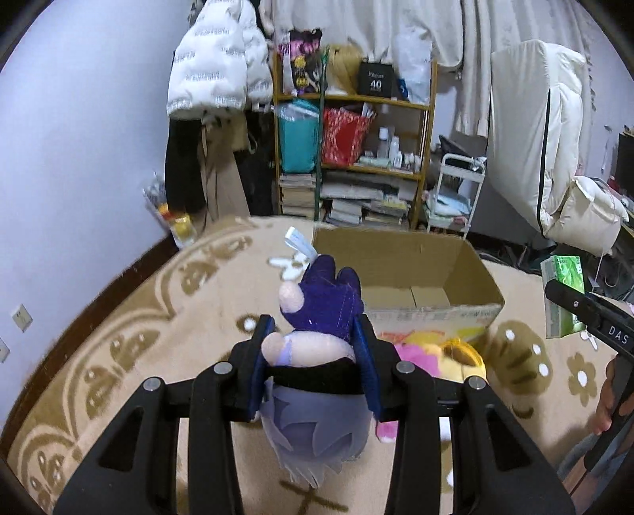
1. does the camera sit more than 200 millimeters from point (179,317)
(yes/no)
yes
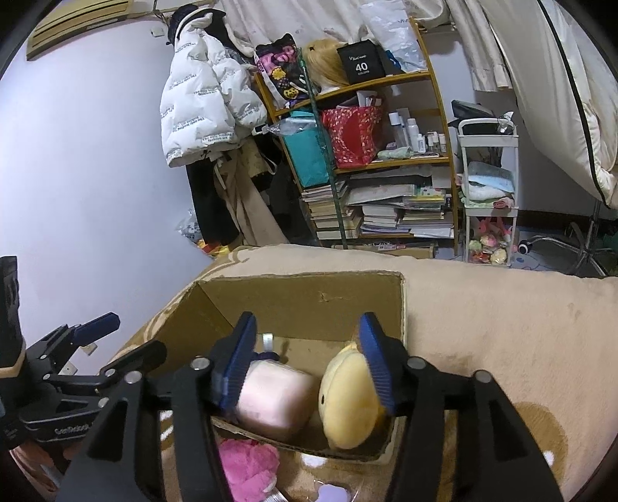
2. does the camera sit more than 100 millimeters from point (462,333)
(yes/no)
yes
